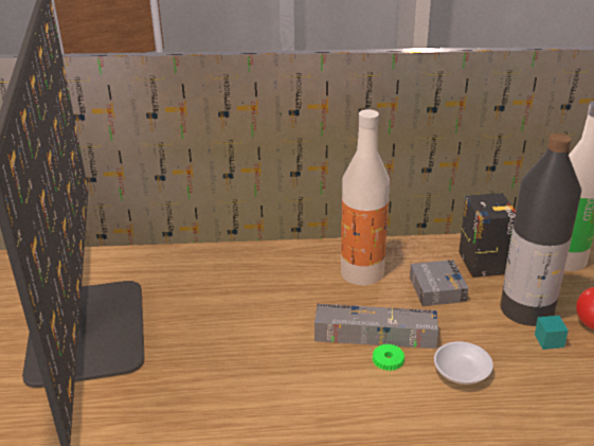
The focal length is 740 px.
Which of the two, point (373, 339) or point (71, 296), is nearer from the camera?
point (71, 296)

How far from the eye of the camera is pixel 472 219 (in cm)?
123.9

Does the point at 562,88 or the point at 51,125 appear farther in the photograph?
the point at 562,88

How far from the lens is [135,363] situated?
3.584 feet

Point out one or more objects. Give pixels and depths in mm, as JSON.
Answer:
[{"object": "box", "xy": [438, 283], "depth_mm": 1207}, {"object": "bottle", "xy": [541, 235], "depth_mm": 1067}, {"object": "monitor", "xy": [55, 231], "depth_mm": 958}, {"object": "gear", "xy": [385, 353], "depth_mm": 1101}]

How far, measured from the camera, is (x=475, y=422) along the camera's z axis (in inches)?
39.15

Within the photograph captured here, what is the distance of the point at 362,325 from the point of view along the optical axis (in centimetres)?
111.0

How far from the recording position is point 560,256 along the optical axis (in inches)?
42.91

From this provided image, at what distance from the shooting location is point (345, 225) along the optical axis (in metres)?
1.21

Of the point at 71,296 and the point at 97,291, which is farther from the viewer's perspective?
the point at 97,291

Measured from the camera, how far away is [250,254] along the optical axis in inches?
52.63

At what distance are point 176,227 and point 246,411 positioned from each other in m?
0.78

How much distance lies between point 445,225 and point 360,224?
62.4cm

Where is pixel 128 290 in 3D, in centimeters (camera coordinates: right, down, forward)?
(-27.8, 11.2, 123.9)

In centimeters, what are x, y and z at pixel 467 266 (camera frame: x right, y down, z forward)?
(30.1, 7.7, 128.6)

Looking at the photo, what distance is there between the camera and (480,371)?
3.507 ft

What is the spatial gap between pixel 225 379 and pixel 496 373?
0.40 meters

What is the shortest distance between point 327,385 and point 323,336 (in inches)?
3.60
